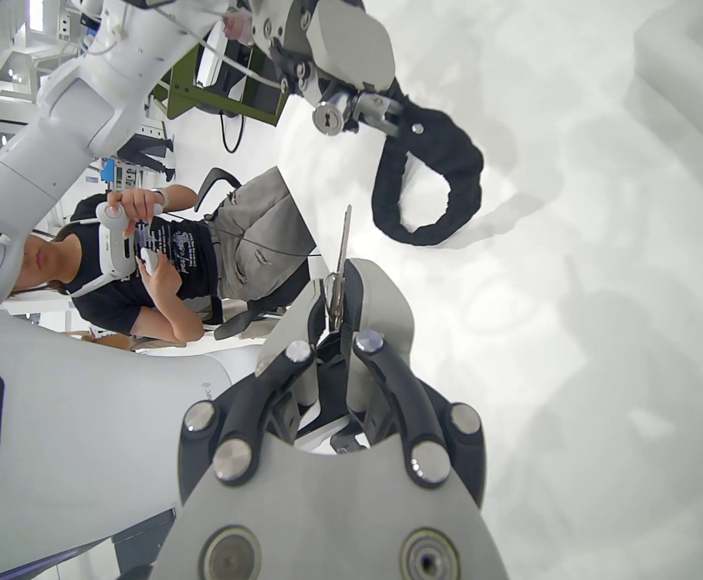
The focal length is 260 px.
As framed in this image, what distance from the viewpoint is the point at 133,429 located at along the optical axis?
28.1 centimetres

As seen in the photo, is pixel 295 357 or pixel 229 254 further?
pixel 229 254

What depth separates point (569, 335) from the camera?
216 mm

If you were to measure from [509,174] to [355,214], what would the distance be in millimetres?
215

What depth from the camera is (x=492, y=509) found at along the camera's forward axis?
0.864 ft

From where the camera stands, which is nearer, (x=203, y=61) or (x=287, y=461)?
(x=287, y=461)

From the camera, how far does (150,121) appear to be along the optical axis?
12.468 feet

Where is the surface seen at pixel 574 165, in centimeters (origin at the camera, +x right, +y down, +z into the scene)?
(20.2, -9.7, 20.8)

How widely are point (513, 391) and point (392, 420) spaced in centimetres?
25.4

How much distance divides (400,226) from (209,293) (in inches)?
30.66

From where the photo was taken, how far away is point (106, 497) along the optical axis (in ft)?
0.778

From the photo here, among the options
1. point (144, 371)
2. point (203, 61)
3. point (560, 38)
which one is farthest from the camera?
point (203, 61)

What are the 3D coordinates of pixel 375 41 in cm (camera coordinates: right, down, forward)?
(2.2, -13.9, 14.7)

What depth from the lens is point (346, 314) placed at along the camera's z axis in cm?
10.5

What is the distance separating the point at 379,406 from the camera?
3.07 inches

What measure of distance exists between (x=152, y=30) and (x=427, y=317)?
0.427 meters

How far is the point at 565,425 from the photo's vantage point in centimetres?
21.8

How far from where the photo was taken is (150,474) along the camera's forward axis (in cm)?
27.3

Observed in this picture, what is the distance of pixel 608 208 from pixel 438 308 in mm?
181

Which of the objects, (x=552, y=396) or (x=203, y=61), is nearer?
(x=552, y=396)

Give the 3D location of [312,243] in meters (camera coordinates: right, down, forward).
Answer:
(-0.081, -0.102, 0.770)

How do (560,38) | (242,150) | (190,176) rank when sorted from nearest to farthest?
(560,38) < (242,150) < (190,176)

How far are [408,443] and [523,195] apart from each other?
26.7cm
